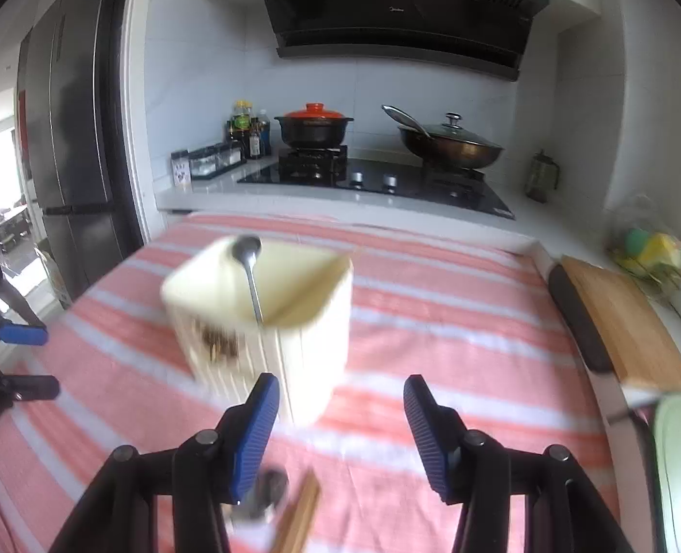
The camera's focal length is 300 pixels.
Next: the spice rack at [210, 160] or the surface at [372, 342], which is closer to the camera?
1) the surface at [372, 342] 2) the spice rack at [210, 160]
=> 1) the surface at [372, 342]
Find the depth of the surface at [492, 280].
1) 0.501 metres 2) 0.824 metres
=> 1) 0.501 metres
How far off is the surface at [201, 265] from whoever took this picture?
1) 0.503 metres 2) 0.290 metres
=> 2) 0.290 metres
Okay, the surface at [508, 86] versus the surface at [336, 360]: which one's closer to the camera?
1) the surface at [508, 86] 2) the surface at [336, 360]
=> 2) the surface at [336, 360]
please estimate depth for the surface at [362, 268]
1) 0.908 metres 2) 0.288 metres 3) 0.512 metres 4) 1.613 metres
=> 3) 0.512 metres
Tell me the distance from the viewpoint to the surface at [102, 200].
1) 1.301 metres 2) 0.740 metres
=> 2) 0.740 metres
Not the pixel distance, the real one: how far is the surface at [336, 360] from the spice rack at [210, 160]?
1) 0.561 metres 2) 1.837 metres 3) 0.833 metres 4) 1.237 metres
=> 3) 0.833 metres
